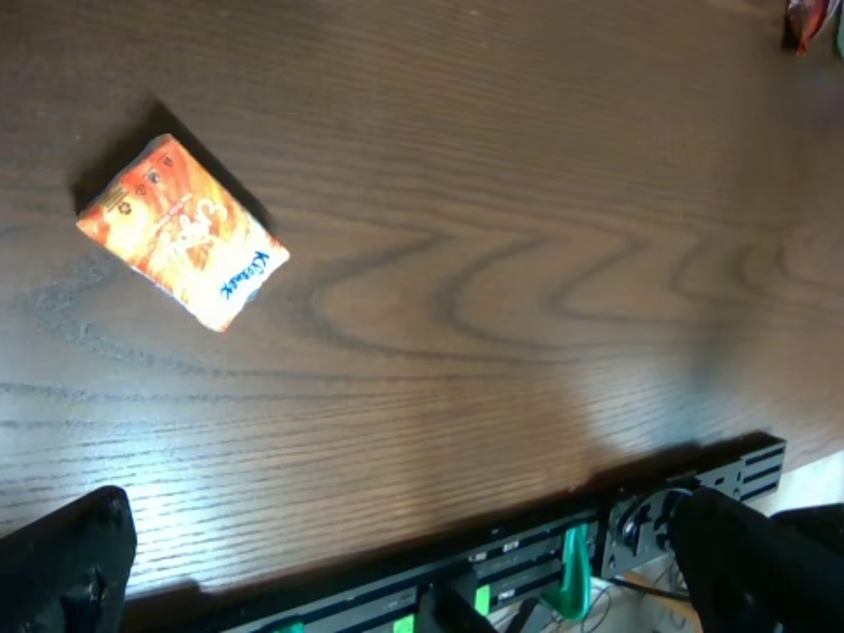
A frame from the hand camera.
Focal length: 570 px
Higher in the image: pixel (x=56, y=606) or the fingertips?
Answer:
In the image, the fingertips appear higher than pixel (x=56, y=606).
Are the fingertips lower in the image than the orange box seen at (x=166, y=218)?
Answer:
Yes.
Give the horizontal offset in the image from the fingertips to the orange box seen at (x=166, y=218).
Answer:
About 0.096 m to the left.
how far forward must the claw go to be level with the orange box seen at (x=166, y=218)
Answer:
Still 0.156 m.
